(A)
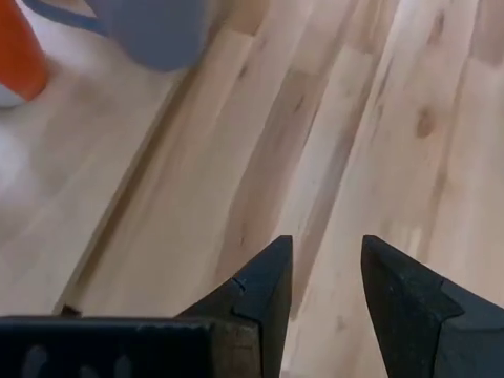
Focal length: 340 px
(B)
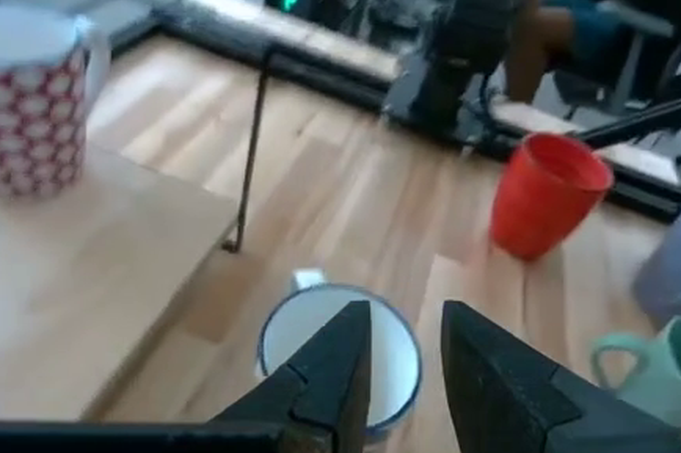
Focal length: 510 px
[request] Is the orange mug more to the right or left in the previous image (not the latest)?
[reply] Left
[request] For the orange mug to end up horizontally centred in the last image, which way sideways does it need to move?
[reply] Left
